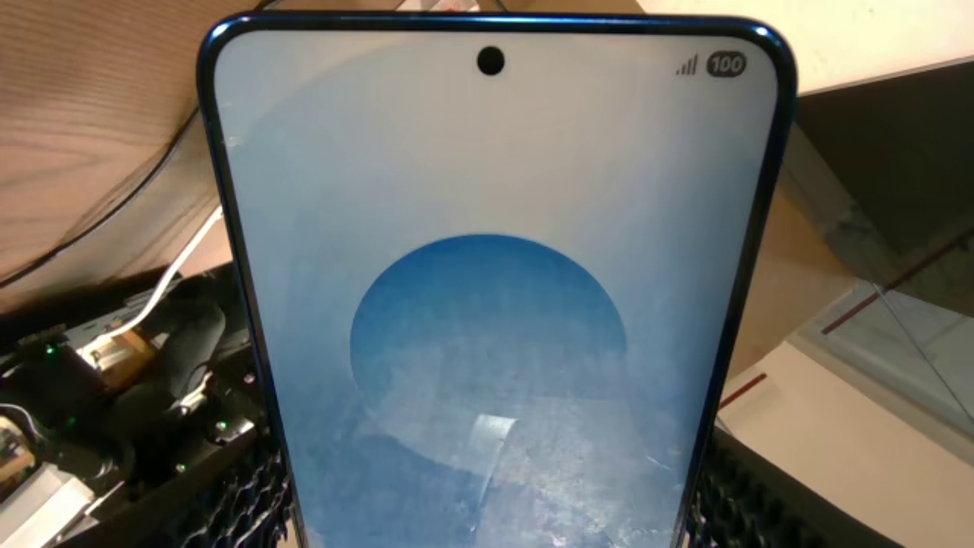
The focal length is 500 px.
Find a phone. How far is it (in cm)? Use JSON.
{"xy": [498, 172], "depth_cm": 7.0}
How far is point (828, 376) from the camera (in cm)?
208.3
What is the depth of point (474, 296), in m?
0.077
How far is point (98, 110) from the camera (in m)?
0.276
